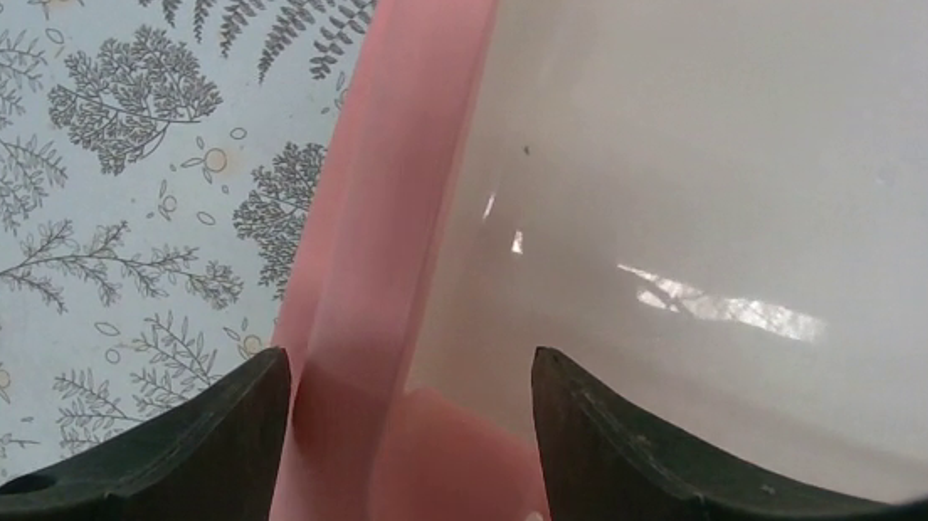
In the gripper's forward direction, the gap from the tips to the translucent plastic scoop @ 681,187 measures 79 millimeters.
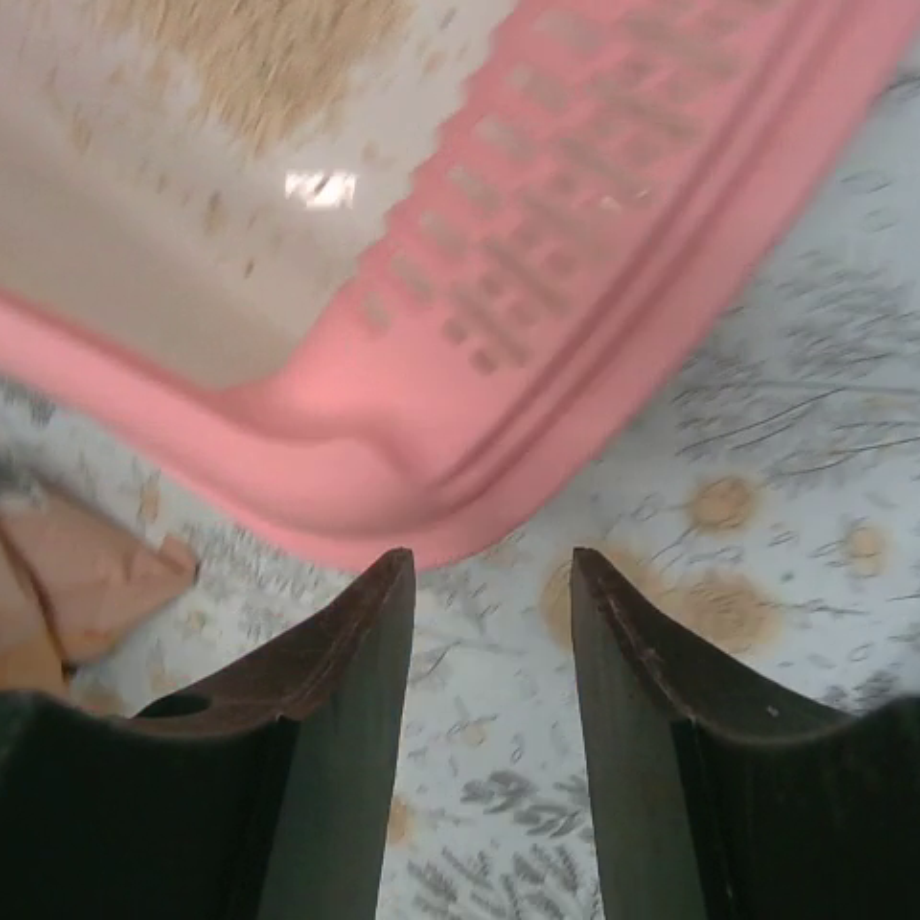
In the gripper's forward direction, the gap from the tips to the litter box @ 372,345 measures 54 millimeters.
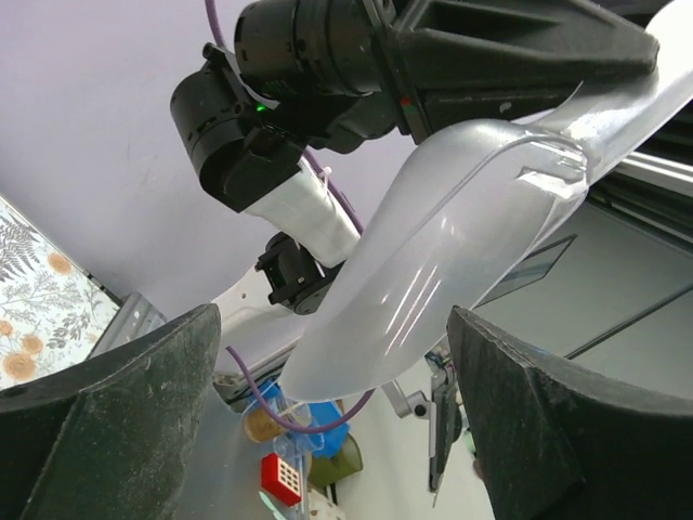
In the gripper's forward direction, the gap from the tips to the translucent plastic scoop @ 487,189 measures 29 millimeters.
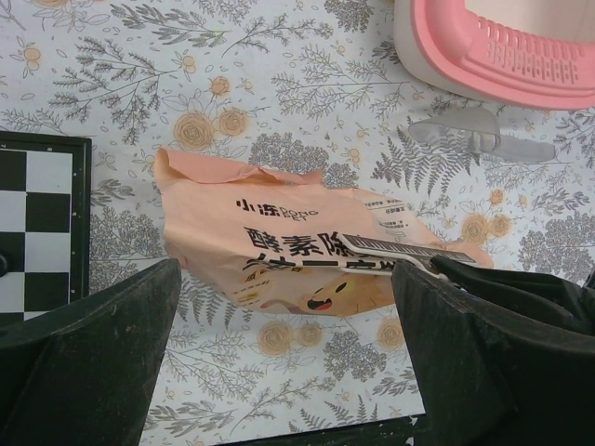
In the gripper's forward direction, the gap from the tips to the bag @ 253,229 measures 62 millimeters.
